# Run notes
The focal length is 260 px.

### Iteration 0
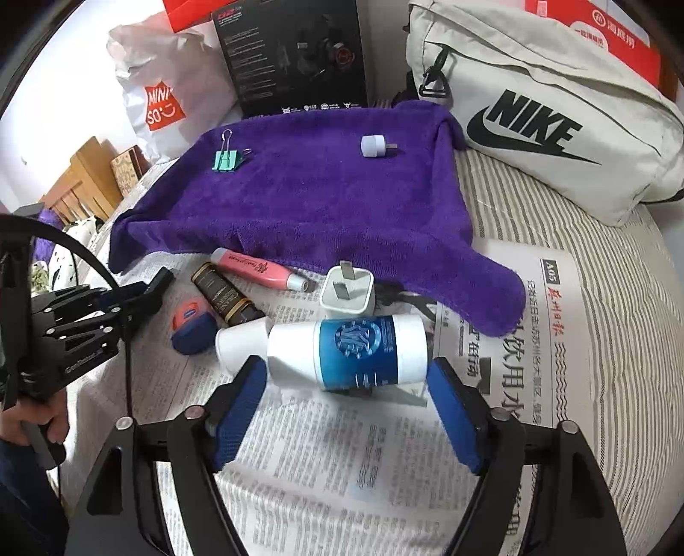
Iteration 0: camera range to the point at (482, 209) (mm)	197

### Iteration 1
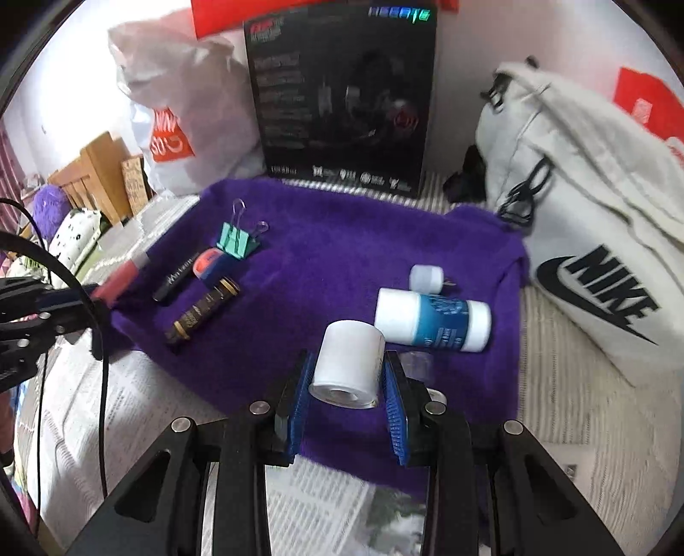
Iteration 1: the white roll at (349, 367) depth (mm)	102
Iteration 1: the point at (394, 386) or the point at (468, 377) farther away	point at (468, 377)

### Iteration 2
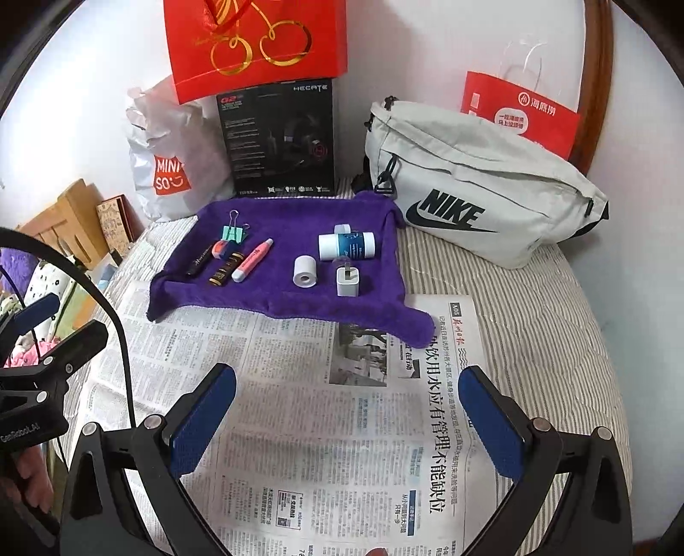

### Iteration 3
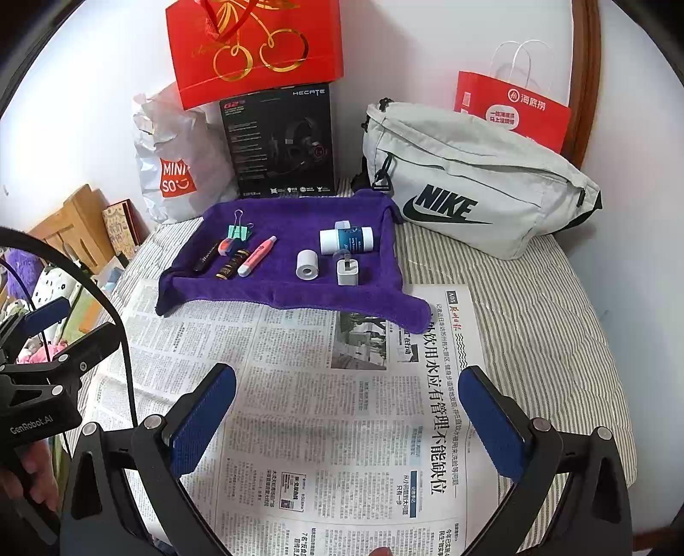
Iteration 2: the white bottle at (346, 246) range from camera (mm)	345
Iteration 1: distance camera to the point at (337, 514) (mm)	116
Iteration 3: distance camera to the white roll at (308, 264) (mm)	338
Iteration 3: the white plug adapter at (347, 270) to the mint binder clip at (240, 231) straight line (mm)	216
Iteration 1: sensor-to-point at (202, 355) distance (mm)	178
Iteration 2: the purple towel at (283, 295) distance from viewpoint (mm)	290
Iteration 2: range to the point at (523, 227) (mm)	300
